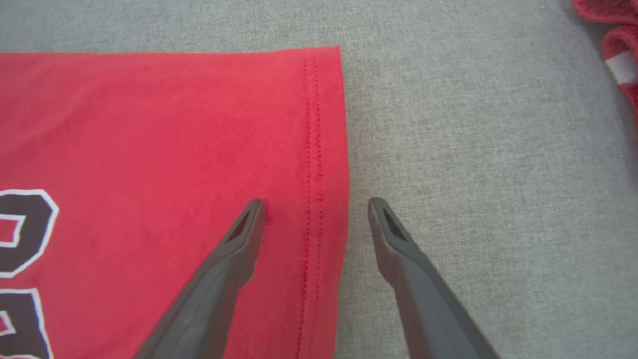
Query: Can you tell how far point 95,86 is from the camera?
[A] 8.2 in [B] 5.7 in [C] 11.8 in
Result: B
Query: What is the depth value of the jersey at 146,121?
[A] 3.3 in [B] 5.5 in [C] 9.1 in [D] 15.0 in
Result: B
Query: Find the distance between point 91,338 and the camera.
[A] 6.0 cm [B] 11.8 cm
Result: B
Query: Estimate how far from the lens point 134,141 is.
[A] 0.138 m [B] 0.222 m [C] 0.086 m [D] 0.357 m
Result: A
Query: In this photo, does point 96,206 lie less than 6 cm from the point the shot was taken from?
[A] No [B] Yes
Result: A
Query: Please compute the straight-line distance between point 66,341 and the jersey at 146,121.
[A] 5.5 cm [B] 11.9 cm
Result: B
